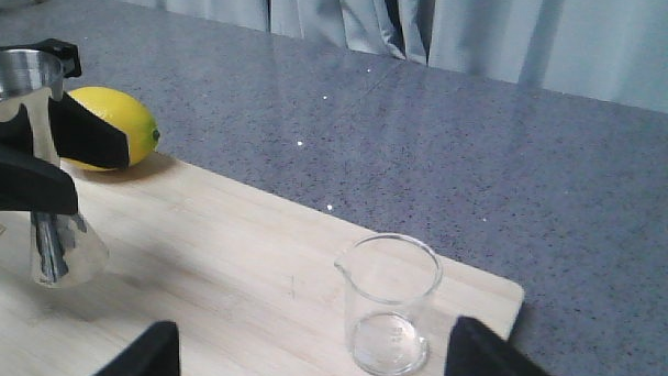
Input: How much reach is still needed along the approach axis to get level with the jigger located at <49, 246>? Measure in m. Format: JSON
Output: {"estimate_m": 0.163}
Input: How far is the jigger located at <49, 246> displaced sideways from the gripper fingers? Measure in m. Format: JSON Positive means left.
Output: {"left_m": 0.141}
